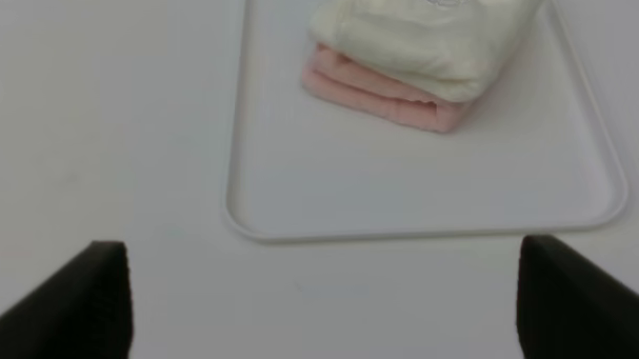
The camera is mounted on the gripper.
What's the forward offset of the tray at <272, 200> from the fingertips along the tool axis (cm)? 27.9 cm
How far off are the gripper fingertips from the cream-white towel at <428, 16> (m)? 0.348 m
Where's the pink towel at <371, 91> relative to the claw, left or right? right
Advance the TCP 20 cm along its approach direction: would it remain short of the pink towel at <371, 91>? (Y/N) Y
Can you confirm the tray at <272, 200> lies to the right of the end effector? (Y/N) N
